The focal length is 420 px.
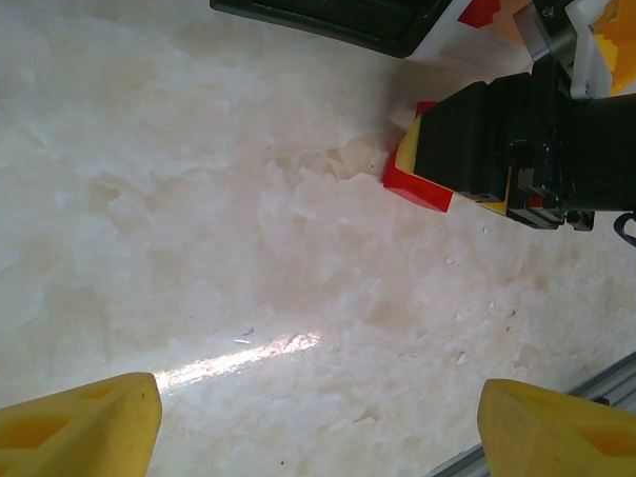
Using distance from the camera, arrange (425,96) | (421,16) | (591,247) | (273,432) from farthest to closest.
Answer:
(591,247), (425,96), (273,432), (421,16)

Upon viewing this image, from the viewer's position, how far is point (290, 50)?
23.5 cm

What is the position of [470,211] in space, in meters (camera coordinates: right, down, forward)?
(0.127, -0.023, 0.346)

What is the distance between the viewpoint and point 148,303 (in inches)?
8.35

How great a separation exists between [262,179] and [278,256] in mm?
47

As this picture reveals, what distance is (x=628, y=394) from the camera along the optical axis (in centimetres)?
62.1

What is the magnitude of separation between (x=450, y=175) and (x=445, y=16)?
3.44 inches

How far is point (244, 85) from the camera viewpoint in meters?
0.224

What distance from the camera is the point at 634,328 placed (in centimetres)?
59.6

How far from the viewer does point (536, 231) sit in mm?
408

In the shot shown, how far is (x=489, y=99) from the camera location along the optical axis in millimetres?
217

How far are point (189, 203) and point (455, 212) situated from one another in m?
0.215

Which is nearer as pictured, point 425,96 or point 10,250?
point 10,250

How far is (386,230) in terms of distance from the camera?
0.296 metres

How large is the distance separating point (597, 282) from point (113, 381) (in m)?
0.572

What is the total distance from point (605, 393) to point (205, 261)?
0.609 meters

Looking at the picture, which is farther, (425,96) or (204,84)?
(425,96)

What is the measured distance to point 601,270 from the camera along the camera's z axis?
0.505m

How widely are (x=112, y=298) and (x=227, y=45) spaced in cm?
14.1

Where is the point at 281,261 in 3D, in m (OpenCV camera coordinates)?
(-0.022, 0.014, 0.252)

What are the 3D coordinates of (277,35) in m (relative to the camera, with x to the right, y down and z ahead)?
(-0.022, -0.113, 0.230)

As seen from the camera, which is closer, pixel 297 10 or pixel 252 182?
pixel 297 10

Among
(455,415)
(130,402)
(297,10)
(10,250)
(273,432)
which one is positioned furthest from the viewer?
(455,415)
